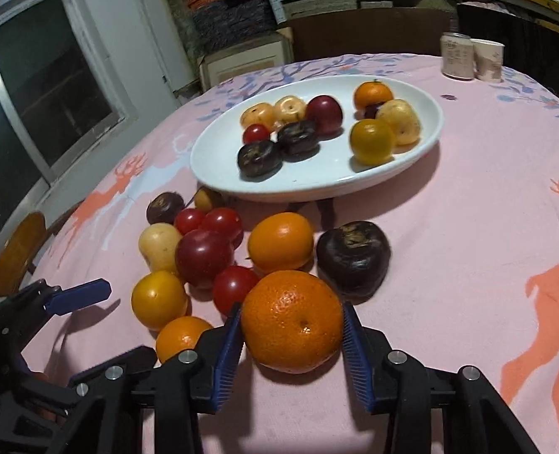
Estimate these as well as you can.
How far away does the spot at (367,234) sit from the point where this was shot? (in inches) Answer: 5.4 inches
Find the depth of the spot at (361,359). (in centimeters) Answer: 7.6 centimeters
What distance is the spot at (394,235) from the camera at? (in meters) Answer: 0.154 meters
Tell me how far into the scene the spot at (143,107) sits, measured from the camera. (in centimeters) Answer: 122.9 centimeters
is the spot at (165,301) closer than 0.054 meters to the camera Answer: No
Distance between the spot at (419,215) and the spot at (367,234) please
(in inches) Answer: 2.1 inches
